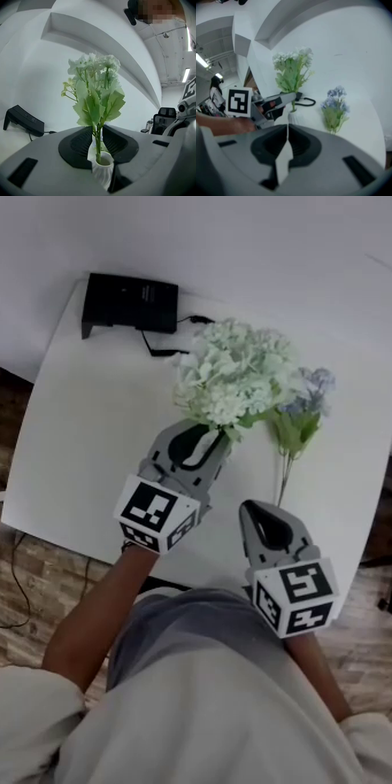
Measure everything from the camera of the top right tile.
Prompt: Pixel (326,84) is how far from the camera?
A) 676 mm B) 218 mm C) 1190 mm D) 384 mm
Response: D) 384 mm

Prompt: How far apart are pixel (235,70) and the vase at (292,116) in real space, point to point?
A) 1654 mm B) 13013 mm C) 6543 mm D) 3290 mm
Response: C) 6543 mm

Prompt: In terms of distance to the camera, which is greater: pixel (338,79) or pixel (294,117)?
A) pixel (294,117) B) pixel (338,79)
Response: B) pixel (338,79)

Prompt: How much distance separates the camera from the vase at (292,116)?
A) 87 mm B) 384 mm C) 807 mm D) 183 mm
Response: D) 183 mm

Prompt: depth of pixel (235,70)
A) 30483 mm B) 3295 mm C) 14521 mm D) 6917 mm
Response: B) 3295 mm

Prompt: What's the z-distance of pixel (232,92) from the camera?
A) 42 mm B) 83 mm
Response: B) 83 mm

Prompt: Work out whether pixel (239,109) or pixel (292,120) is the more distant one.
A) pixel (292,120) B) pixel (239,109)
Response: A) pixel (292,120)

